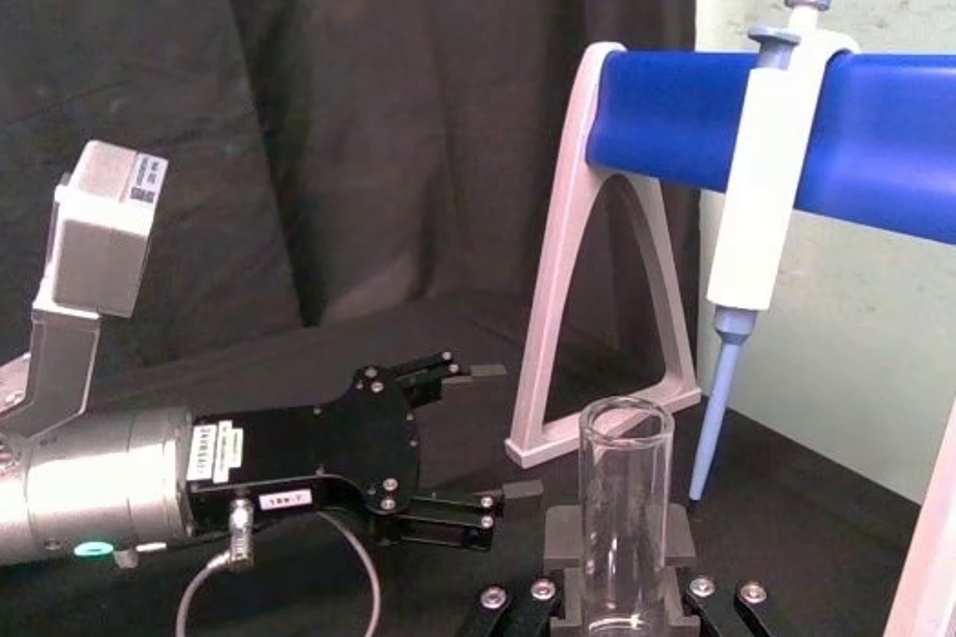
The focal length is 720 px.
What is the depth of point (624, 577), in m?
0.138
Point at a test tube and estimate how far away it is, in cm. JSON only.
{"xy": [624, 453], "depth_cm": 13.2}
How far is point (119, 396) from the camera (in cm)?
62.4
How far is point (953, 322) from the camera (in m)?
0.738
